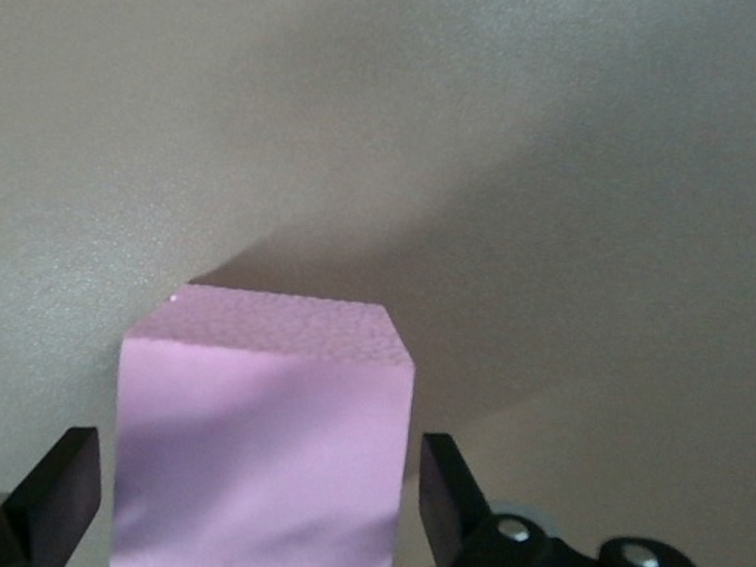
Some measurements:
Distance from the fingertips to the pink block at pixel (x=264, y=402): 2.0 in.
